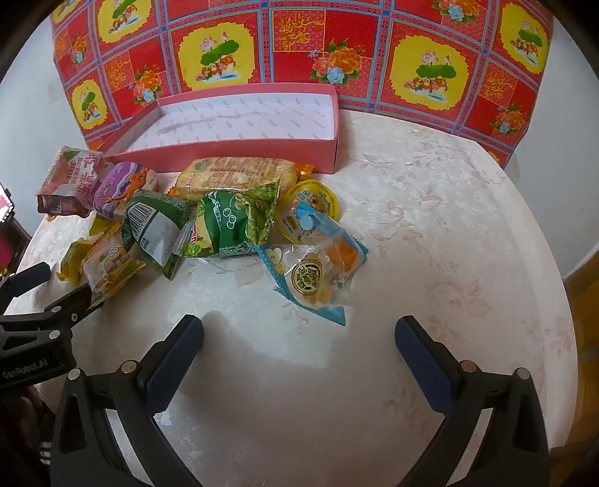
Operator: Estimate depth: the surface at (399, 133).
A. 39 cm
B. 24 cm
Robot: B.
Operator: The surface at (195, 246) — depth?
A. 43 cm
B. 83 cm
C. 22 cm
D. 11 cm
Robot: D.
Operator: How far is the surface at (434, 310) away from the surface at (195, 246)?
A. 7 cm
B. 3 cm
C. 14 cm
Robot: C.
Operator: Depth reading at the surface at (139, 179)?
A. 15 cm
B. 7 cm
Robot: A.
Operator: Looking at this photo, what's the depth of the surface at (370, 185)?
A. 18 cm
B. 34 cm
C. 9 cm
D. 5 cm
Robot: A.
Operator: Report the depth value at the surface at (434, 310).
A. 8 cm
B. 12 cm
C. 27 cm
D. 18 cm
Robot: B.
